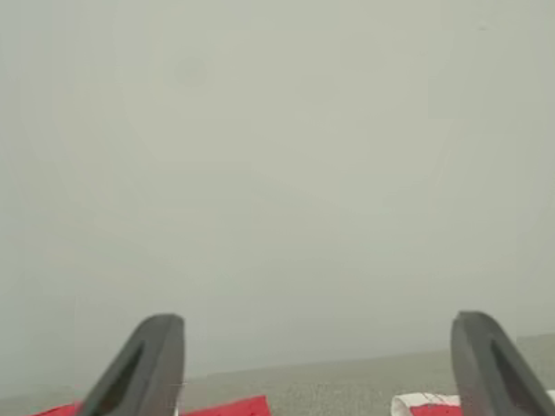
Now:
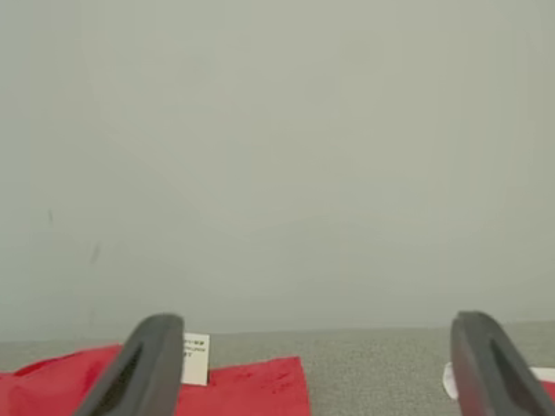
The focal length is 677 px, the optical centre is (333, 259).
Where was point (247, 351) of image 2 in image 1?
[217, 393]
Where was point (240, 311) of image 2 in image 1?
[209, 354]
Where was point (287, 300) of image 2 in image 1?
[259, 336]
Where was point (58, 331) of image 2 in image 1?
[38, 382]
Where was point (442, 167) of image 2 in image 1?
[396, 199]
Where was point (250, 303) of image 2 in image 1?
[223, 341]
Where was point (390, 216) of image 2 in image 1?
[350, 248]
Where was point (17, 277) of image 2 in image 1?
out of view
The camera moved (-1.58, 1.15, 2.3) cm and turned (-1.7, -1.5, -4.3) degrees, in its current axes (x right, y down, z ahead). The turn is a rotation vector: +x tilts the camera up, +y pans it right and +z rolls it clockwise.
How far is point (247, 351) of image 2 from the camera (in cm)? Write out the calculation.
Same point in image 1: (217, 393)
Lens distortion: small
With the camera's turn undone = (217, 393) rotated by (1.7, 1.5, 4.3) degrees = (227, 363)
Shift in x = 227 − 247 = -20 px
Pixels from centre = 227 − 333 = -106 px
Depth = (focal length × move right − pixels from centre × move ahead) / shift = (677 × (-1.58) − (-106) × 2.3) / (-20) = (-1069.66 − (-243.8)) / (-20) = -825.86 / (-20) = 41.3 cm
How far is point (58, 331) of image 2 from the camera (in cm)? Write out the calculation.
Same point in image 1: (38, 382)
Lens distortion: small
With the camera's turn undone = (38, 382) rotated by (1.7, 1.5, 4.3) degrees = (53, 339)
Shift in y = 339 − 331 = 8 px, too small to triangulate
Depth by eye ≈ 61.9 cm
